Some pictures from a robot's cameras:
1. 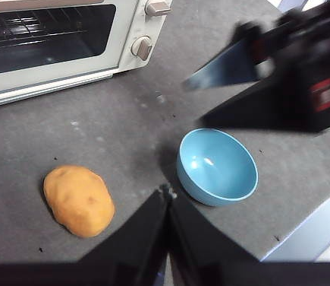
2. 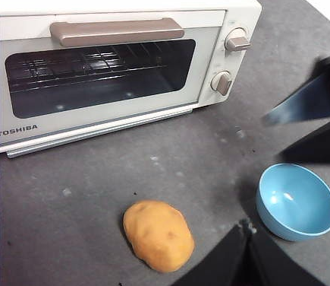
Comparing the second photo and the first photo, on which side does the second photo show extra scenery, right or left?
Left.
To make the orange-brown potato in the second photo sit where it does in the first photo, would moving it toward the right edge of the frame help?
No.
